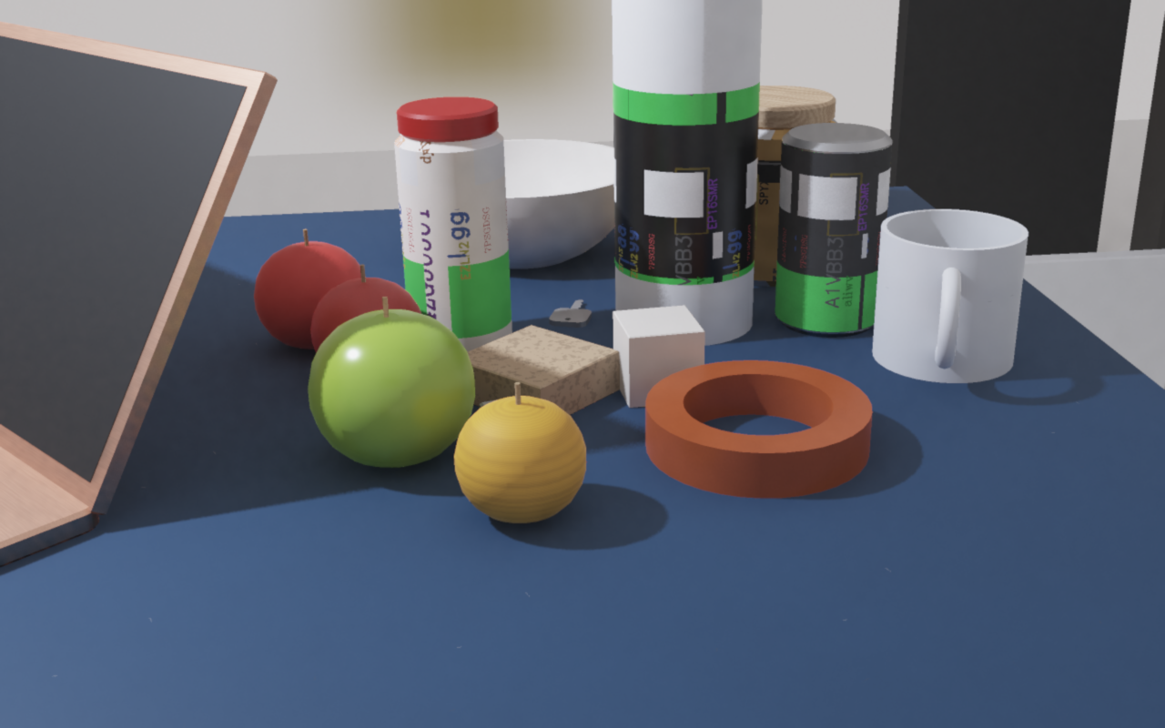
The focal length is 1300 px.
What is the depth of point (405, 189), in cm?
74.7
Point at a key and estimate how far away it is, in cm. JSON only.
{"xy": [571, 316], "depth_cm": 84.2}
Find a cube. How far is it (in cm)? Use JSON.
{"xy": [654, 348], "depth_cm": 70.4}
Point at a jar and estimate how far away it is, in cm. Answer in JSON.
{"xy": [455, 215], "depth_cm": 74.1}
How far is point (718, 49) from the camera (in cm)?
73.2
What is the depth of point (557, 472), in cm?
57.4
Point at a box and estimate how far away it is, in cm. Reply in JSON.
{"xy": [545, 369], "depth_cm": 70.6}
